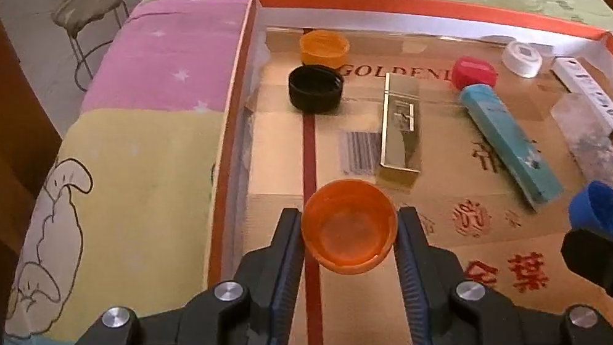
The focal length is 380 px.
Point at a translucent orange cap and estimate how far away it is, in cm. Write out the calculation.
Location: (349, 225)
Opposite edges: (349, 179), (349, 274)
Apparent size = 274 - 179 = 95 px
Physical size ~ 3.1 cm
Depth = focal length * physical size / apparent size = 380 * 3.1 / 95 = 12.4 cm
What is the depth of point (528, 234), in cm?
17.4
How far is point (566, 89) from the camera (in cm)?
25.8
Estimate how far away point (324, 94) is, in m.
0.197
